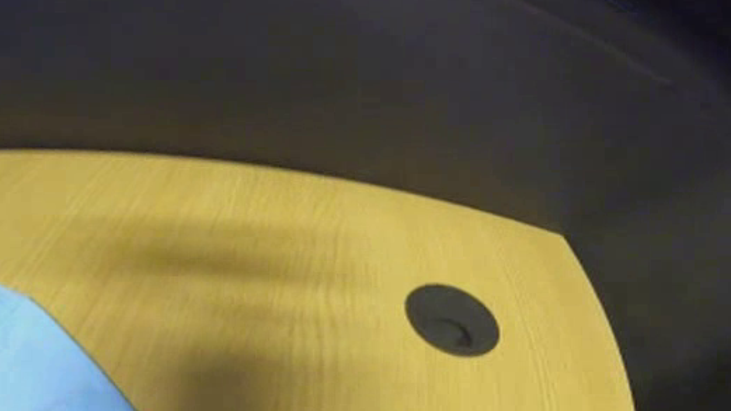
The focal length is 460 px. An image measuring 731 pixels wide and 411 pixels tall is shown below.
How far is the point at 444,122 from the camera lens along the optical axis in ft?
1.099

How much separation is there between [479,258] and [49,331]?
12.16 inches

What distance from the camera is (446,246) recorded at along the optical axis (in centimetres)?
35.3

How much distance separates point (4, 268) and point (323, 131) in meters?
0.242

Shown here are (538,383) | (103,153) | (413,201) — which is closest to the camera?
(538,383)

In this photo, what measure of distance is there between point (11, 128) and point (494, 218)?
17.10 inches

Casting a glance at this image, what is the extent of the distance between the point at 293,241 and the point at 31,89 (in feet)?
0.741

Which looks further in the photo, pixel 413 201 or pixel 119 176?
pixel 413 201

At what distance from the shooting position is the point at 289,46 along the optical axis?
27.0 cm

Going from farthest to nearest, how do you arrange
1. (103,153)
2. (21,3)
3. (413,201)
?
1. (413,201)
2. (103,153)
3. (21,3)

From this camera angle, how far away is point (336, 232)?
0.314 meters

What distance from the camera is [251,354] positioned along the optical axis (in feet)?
0.656

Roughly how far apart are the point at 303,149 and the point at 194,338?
0.199 m

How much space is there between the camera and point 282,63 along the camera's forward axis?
280 mm

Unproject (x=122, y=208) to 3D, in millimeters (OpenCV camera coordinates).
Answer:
(-157, -3, 265)

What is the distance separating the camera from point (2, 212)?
0.741 feet

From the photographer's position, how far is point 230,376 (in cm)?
18.4

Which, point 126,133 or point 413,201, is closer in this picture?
point 126,133

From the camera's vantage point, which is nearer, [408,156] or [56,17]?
[56,17]

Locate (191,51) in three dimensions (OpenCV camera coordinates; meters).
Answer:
(-0.096, -0.117, 0.261)

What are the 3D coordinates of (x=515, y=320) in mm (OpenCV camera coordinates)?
(115, 81, 308)

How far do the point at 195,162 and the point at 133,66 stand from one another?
0.108 meters

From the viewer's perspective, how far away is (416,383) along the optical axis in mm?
223
